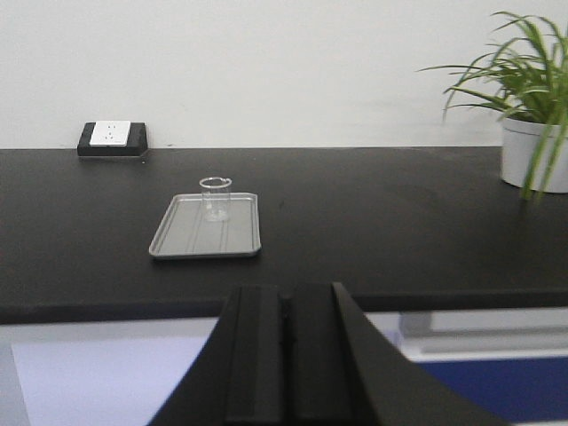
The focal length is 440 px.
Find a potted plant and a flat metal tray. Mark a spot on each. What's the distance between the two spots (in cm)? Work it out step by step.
Potted plant: pixel (532, 115), depth ~ 83.3 cm
Flat metal tray: pixel (182, 241), depth ~ 60.8 cm
Gap in the image plane ~ 64.6 cm
Depth gap = 83.3 - 60.8 = 22.5 cm
Total distance = sqrt(gap in the image plane**2 + depth gap**2) = sqrt(64.6**2 + 22.5**2) = 68.4 cm
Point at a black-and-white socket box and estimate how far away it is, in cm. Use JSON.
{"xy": [110, 137], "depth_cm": 108.6}
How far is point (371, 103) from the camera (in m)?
1.175
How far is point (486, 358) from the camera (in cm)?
56.9
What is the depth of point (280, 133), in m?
1.181
